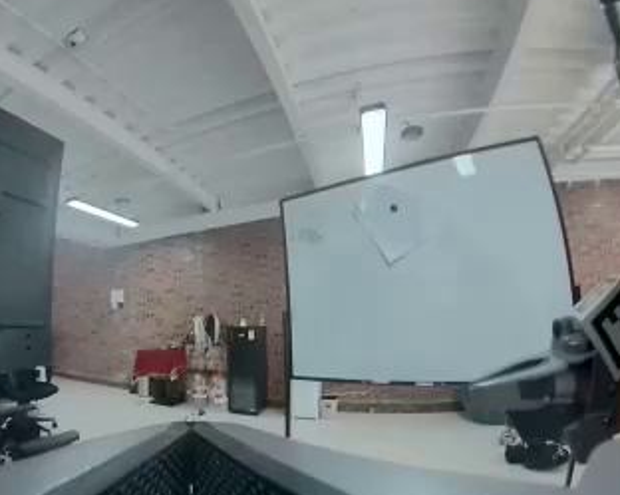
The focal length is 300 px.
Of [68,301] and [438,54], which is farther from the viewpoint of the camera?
[68,301]

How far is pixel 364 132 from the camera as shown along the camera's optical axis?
230.1cm

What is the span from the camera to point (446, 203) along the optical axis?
1.231 metres

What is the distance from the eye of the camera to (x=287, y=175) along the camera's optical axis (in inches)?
144.27

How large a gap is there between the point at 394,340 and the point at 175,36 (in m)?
2.092

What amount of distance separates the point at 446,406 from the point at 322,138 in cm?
309.3

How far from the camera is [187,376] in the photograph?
3.353 m

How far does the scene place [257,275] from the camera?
3.875 m

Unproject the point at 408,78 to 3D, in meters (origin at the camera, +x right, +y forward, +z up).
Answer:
(0.827, 2.344, 1.300)

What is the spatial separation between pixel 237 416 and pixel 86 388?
2482 millimetres

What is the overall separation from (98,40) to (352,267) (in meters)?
2.021

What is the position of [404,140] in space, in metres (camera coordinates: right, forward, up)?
(0.985, 3.160, 1.074)

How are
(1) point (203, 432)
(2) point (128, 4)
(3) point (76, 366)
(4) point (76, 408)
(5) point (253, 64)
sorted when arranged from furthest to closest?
(3) point (76, 366), (4) point (76, 408), (5) point (253, 64), (2) point (128, 4), (1) point (203, 432)

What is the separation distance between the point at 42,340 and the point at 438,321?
1.290m

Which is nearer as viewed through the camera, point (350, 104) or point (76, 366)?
point (350, 104)

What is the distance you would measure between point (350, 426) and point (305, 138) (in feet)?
8.930

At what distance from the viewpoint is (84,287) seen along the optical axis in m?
3.733

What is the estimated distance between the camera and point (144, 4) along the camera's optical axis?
1324 millimetres

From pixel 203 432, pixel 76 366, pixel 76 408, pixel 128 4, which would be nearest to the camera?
pixel 203 432

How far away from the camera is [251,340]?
10.963 ft

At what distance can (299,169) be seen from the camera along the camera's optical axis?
3.564 meters

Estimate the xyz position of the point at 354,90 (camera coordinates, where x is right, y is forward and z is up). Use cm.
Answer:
(40.8, 240.9, 123.9)

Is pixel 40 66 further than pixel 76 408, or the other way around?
pixel 76 408
